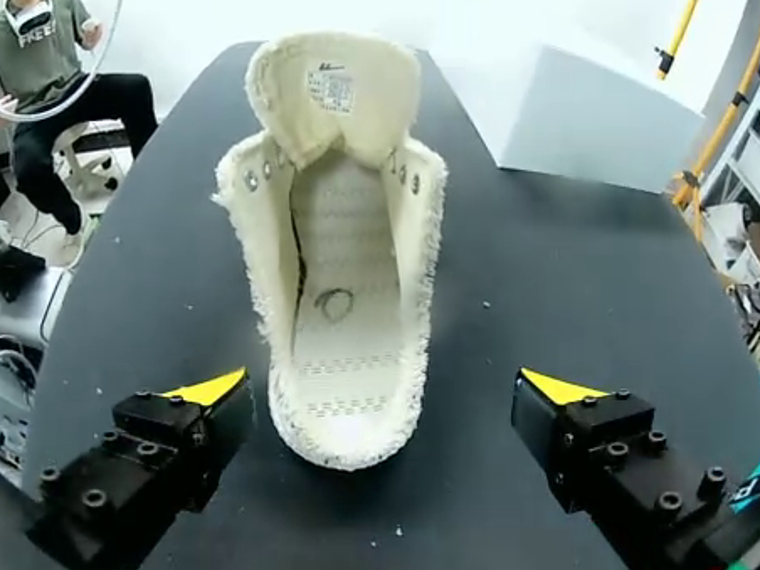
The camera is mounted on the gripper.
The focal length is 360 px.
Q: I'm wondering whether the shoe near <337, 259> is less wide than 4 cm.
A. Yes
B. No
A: B
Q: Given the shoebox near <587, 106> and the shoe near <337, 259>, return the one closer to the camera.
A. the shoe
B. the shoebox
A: A
